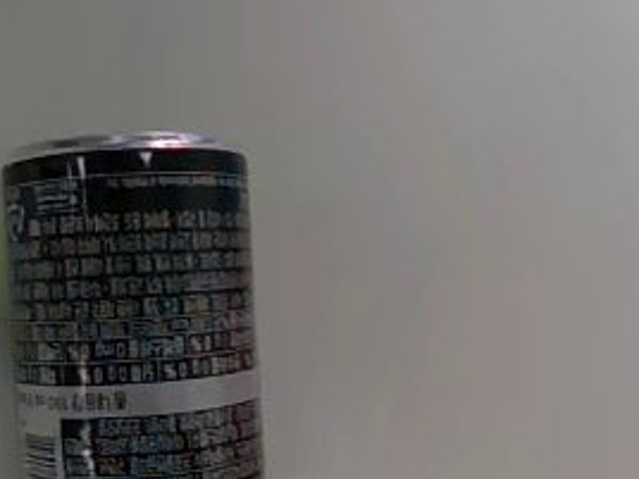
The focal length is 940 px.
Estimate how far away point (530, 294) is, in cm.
30.7
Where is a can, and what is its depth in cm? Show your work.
Pixel: (129, 296)
Opposite edges: (17, 409), (257, 395)
Size in the image = √((257 - 17)² + (409 - 395)²) = 240 px
Actual size ≈ 5.0 cm
Distance = focal length × actual size / size in the image = 940 × 5.0 / 240 = 19.6 cm
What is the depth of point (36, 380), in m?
0.189
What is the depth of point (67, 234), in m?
0.185
